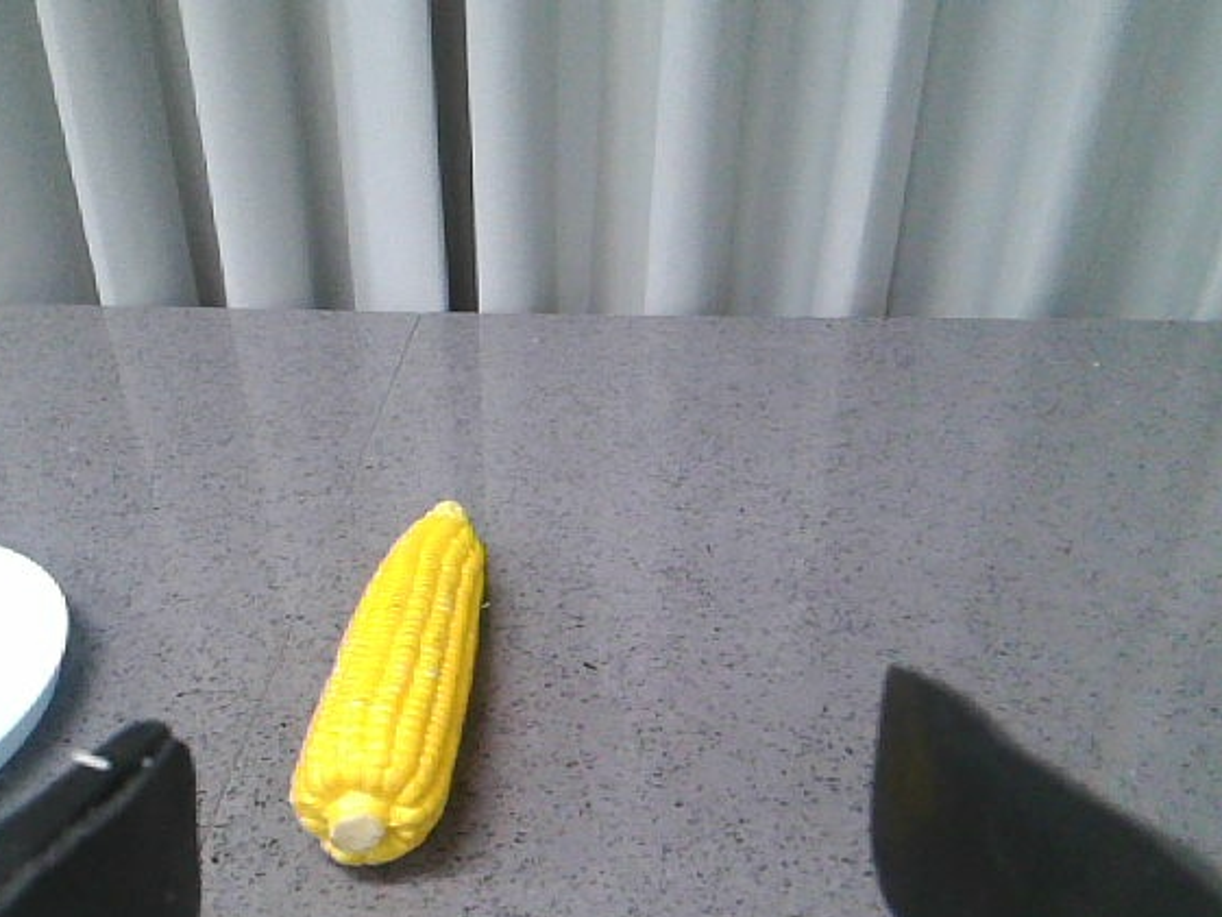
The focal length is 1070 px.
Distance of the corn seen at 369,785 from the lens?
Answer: 316 millimetres
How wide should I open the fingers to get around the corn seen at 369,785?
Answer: 45 millimetres
